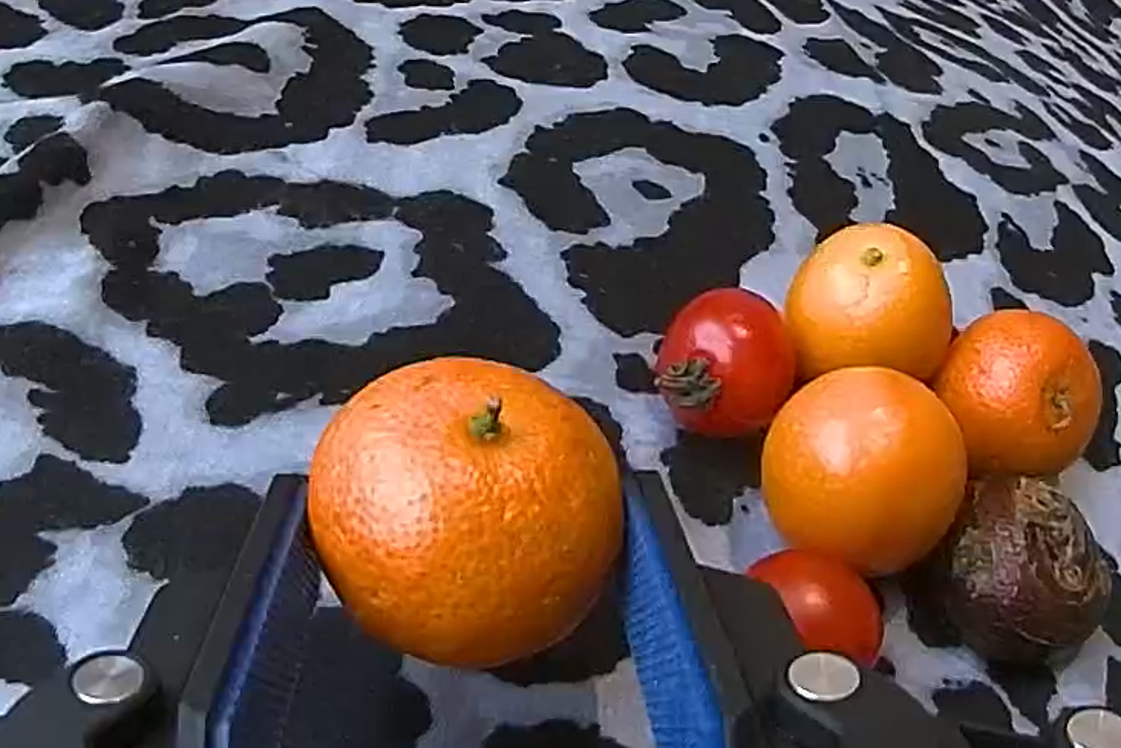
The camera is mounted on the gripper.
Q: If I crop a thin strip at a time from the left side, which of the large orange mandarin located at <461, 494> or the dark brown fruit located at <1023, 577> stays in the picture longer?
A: the dark brown fruit
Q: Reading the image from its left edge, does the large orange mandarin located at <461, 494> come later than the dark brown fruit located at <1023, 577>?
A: no
